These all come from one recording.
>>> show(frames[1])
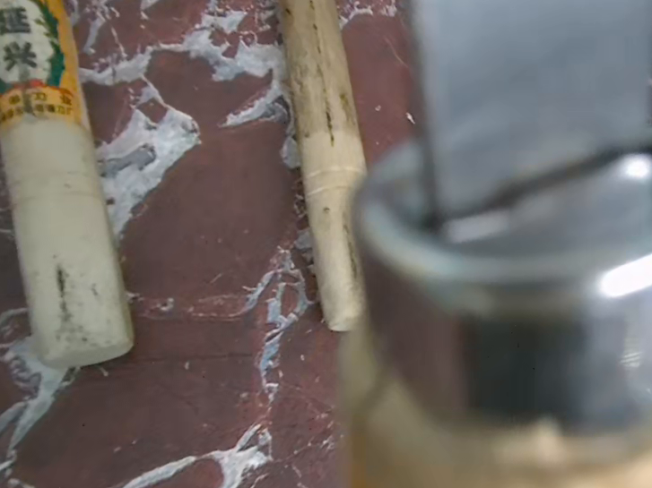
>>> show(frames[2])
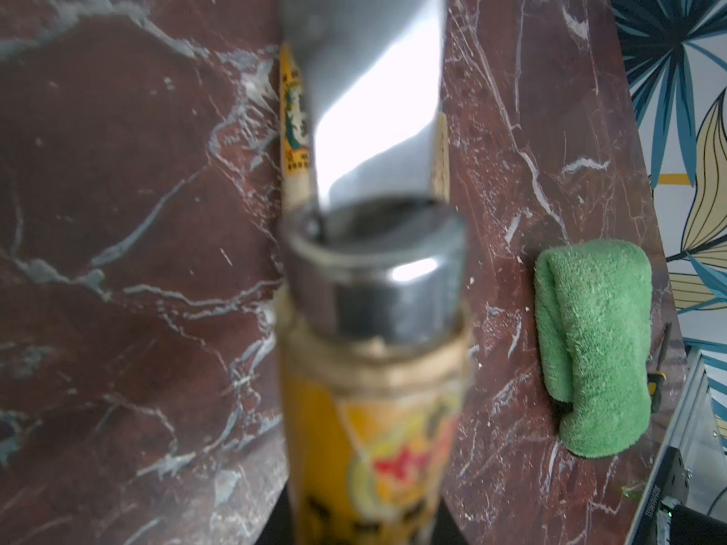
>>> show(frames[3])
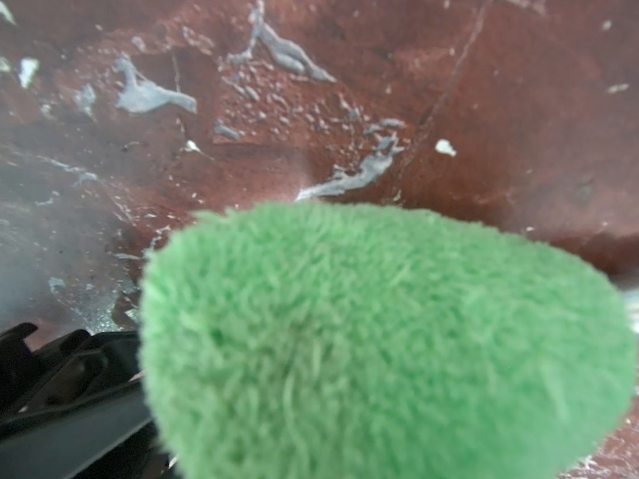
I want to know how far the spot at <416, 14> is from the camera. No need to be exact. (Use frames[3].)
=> The depth is 6 centimetres.
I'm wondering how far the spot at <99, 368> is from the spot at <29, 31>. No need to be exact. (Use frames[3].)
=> Close to 11 centimetres.
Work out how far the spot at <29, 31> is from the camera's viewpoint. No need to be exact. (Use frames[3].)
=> Close to 9 centimetres.
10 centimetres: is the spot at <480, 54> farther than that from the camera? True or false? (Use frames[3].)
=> False.
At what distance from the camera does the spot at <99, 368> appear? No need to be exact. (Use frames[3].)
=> 14 centimetres, roughly.
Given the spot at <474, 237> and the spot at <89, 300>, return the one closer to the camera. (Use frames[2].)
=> The spot at <89, 300> is in front.
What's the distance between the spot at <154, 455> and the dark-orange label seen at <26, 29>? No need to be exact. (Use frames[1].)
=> My estimate is 13 centimetres.
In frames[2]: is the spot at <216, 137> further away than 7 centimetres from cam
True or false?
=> True.
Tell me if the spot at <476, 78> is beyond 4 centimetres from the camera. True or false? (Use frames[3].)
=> True.
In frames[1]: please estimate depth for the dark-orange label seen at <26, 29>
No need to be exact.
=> It's roughly 22 centimetres from the lens.
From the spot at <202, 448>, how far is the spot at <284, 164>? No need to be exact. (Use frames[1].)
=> They're about 10 centimetres apart.
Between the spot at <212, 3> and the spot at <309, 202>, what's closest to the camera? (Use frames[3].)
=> The spot at <212, 3> is in front.
